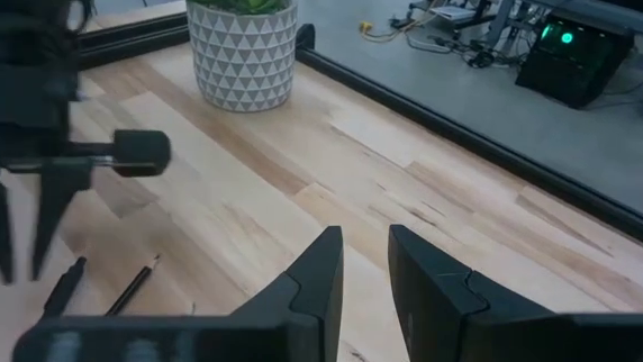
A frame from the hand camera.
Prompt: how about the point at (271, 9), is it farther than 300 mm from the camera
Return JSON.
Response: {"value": true}

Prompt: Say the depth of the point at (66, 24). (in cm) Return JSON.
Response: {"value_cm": 24.6}

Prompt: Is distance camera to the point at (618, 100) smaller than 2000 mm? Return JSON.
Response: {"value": false}

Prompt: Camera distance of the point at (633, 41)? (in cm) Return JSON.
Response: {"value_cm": 223.6}

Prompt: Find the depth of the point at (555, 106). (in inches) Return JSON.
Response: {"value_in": 94.4}

